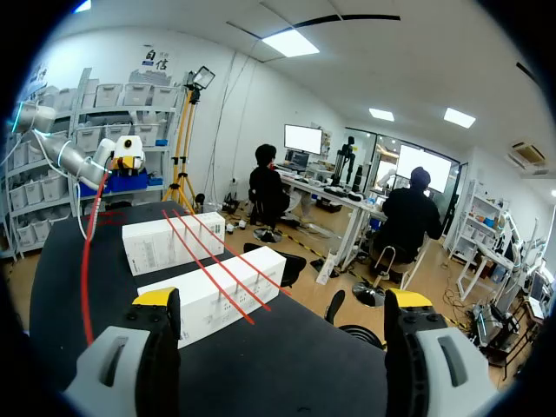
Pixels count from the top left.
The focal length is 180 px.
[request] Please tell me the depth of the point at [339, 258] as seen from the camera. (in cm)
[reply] 188.2 centimetres.
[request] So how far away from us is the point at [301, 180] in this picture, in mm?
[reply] 2088 millimetres.
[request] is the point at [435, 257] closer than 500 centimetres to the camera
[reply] Yes.
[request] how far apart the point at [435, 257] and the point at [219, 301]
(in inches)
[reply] 154.4 inches.
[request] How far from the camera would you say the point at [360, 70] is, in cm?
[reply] 203.5 centimetres.
